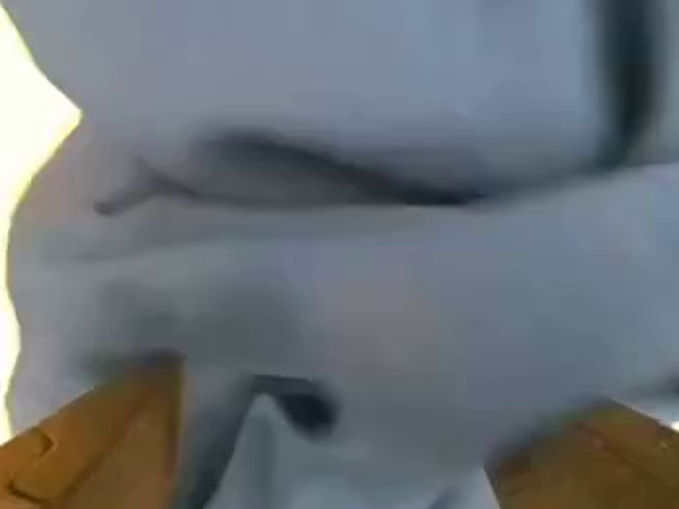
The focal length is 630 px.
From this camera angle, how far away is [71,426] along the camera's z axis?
0.232ft

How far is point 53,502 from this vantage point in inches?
2.16

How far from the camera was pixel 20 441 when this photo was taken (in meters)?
0.066

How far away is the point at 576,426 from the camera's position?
81mm
